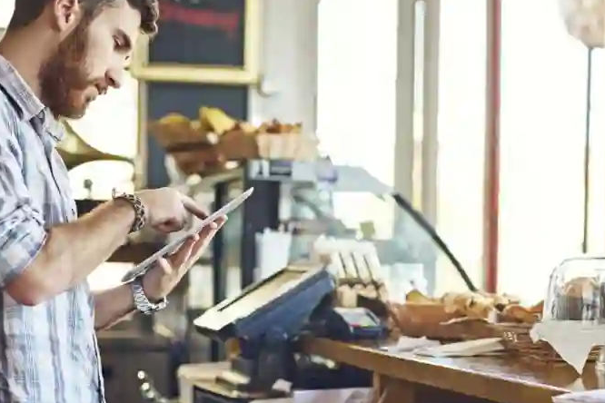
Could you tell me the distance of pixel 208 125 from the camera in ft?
14.0

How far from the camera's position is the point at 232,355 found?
3.30 meters

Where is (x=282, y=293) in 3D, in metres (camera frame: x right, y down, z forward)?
(-0.05, 0.22, 2.95)

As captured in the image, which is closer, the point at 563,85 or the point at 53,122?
the point at 53,122

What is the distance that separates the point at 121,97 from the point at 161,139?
0.84 metres

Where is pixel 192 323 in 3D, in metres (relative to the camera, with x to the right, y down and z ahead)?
(-0.37, 0.41, 4.24)

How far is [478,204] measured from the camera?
5444mm

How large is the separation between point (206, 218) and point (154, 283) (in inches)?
8.2

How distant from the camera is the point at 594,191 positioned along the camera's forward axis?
16.4ft

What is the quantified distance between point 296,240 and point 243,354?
1015 millimetres

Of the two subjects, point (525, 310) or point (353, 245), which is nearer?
point (525, 310)

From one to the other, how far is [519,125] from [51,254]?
12.5 feet

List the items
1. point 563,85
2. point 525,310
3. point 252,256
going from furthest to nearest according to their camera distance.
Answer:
point 563,85 > point 252,256 > point 525,310

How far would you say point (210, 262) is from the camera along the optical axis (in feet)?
14.4

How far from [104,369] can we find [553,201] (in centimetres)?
207

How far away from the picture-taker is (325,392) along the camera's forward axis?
108 inches

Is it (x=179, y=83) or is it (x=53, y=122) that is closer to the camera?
(x=53, y=122)

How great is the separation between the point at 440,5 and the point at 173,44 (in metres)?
1.24

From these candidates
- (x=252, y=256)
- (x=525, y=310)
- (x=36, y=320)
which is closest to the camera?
(x=36, y=320)

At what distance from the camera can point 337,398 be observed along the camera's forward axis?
2.73 metres

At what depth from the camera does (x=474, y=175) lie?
5474 millimetres

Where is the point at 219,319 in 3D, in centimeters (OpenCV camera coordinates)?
(-20, 29, 308)

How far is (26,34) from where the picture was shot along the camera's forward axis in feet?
6.38
